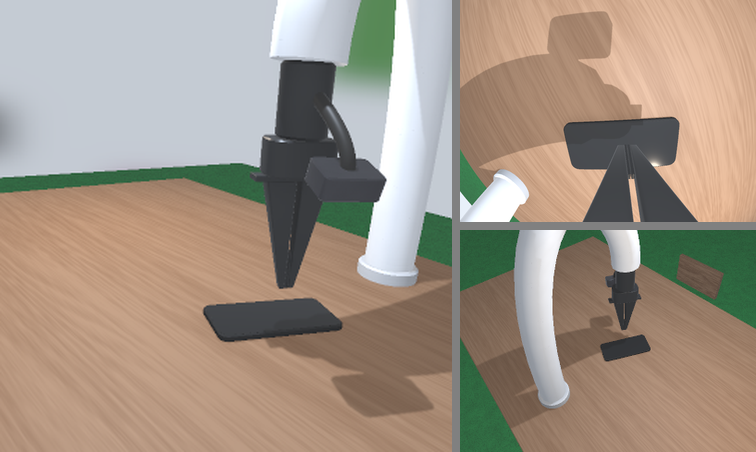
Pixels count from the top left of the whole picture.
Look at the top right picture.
* **the phone located at (606,135) ↔ pixel (668,100) distance (cm):** 9.1
* **pixel (652,98) depth estimate (cm):** 18.1
* **farthest of pixel (570,53) and pixel (585,158):** pixel (585,158)
